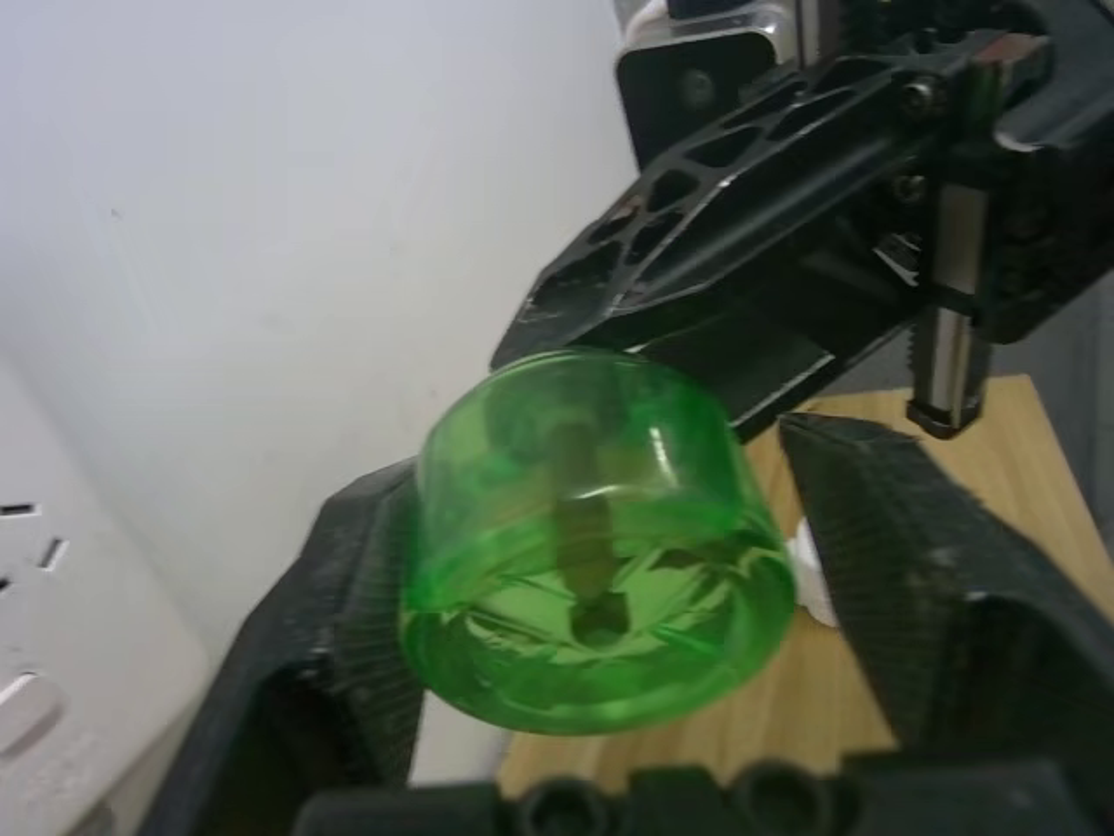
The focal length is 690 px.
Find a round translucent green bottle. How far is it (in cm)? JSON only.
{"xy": [601, 582], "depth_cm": 8.1}
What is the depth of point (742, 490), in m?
0.08
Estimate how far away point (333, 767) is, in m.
0.07
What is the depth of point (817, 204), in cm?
9.0
